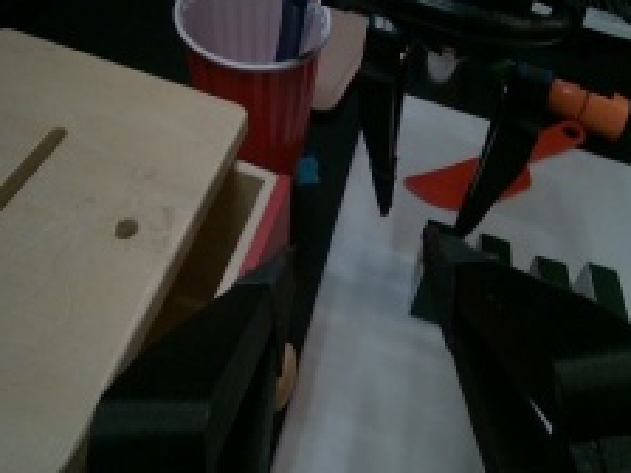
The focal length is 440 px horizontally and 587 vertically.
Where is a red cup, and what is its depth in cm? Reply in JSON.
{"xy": [226, 21], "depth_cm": 28.6}
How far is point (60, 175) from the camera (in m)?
0.17
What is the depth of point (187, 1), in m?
0.26
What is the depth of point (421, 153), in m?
0.37
